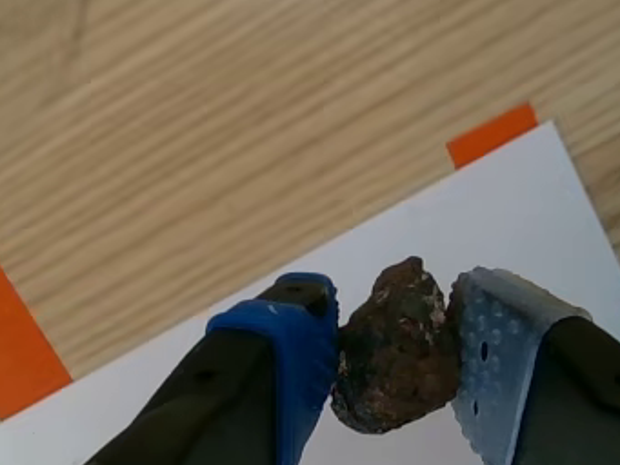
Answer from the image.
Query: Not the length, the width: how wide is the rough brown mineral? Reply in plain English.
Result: The span of the rough brown mineral from edge to edge is 2.3 centimeters.
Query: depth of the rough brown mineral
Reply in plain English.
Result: The depth of the rough brown mineral is 13.6 centimeters.
